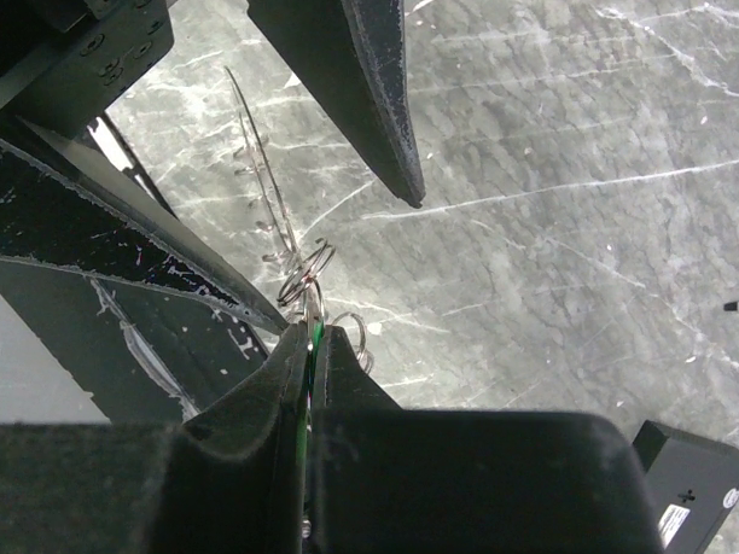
Q1. What's the camera's distance to the green key at (315,345)?
A1. Around 12.3 centimeters

Q2. What's the distance to the spot at pixel (370,248) from the camera position?
A2. Around 35.9 centimeters

Q3. Tell me the distance between the camera and the spot at pixel (46,157).
A3. Around 7.7 centimeters

Q4. does the camera sit more than 20 centimeters from the spot at pixel (15,369)
A4. Yes

